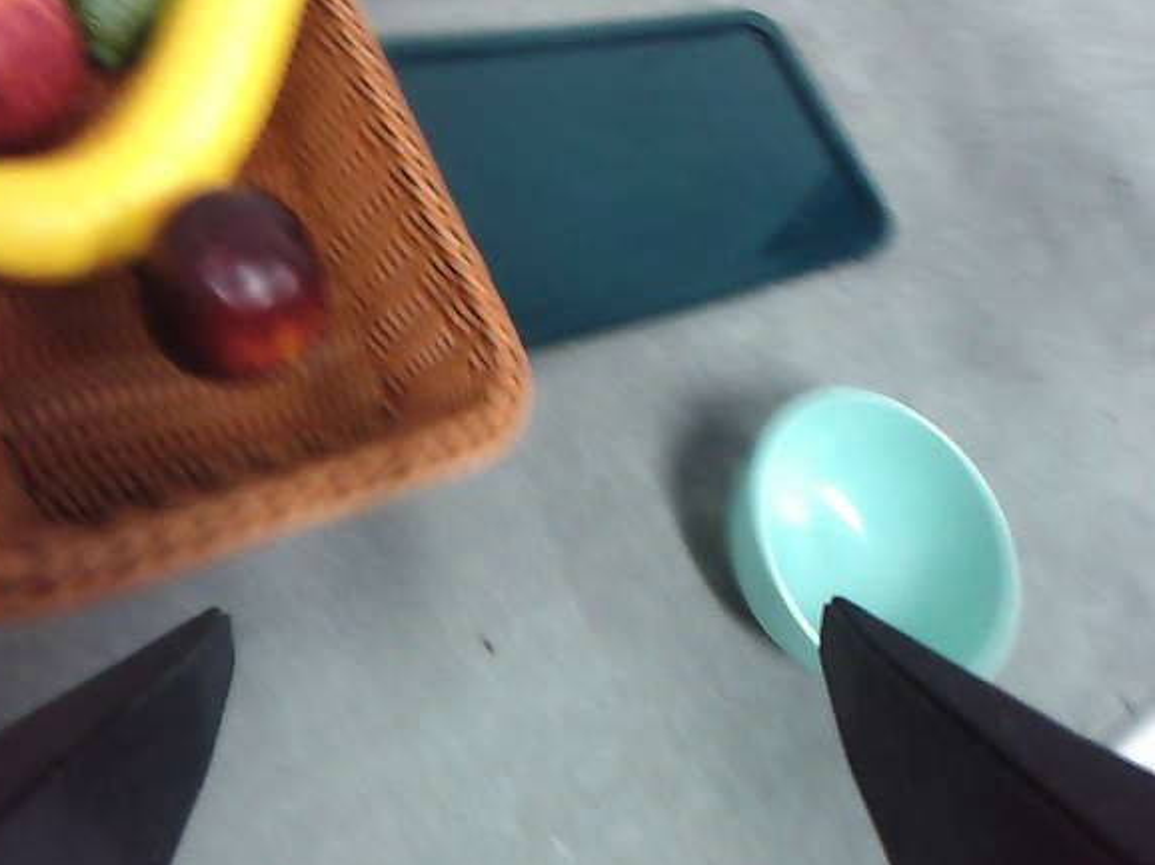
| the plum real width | 2.4 inches |
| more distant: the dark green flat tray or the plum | the dark green flat tray |
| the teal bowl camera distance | 16.5 inches |
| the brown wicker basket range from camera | 13.8 inches |
